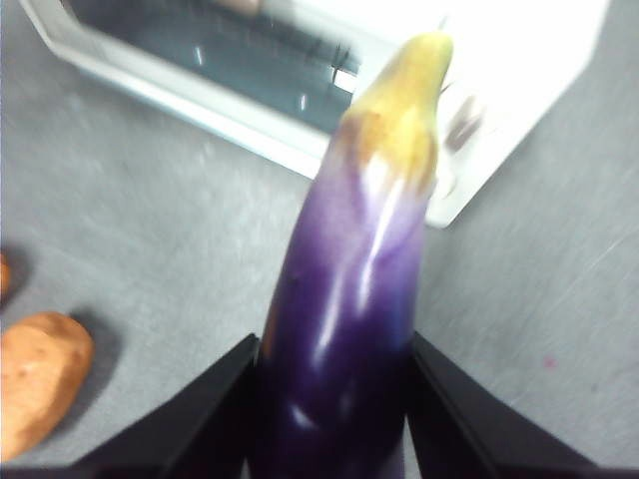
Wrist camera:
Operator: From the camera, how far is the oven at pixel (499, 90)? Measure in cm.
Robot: 21.9 centimeters
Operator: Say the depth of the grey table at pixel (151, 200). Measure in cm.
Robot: 36.3 centimeters
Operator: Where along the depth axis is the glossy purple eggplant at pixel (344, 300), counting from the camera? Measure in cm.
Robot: 8.7 centimeters
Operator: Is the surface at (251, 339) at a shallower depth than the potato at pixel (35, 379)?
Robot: yes
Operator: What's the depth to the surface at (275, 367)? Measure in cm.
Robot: 9.1 centimeters
